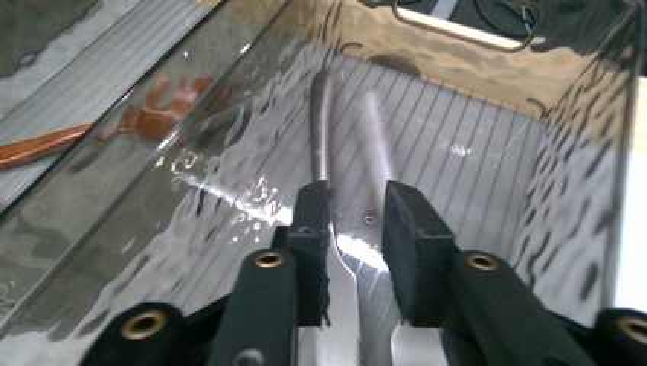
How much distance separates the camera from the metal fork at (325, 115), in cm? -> I'd say 21.9 cm.
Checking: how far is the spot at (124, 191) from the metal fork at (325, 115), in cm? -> Roughly 13.5 cm.
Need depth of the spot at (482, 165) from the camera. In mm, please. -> 200 mm, roughly.
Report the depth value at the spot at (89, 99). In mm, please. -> The camera is 234 mm from the spot at (89, 99).
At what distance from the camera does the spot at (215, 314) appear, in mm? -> Approximately 63 mm.
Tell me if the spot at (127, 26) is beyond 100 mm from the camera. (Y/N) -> Y
